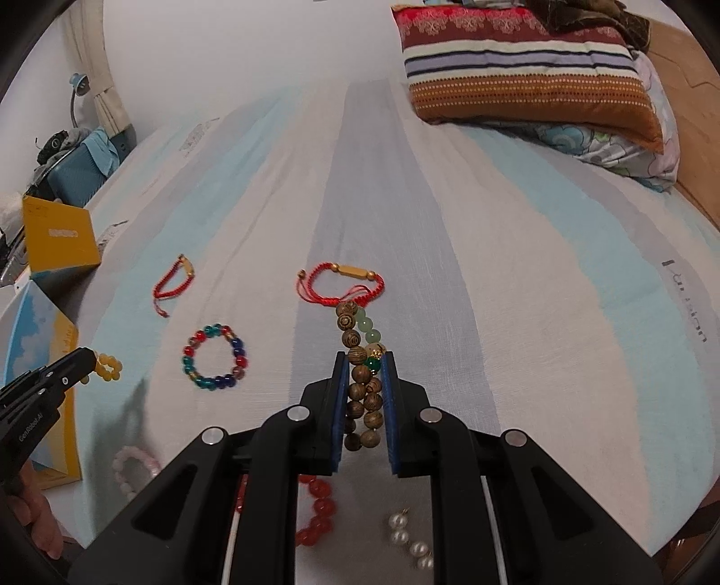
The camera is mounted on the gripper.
Depth to the point at (498, 114), please. (Unit: cm)
=> 50.2 cm
Let me check the distance from the point at (327, 315) to the point at (355, 122). (Unit: cm)
=> 56.6 cm
From the camera's point of view, is the point at (366, 298) or the point at (355, 122) farther away?
=> the point at (355, 122)
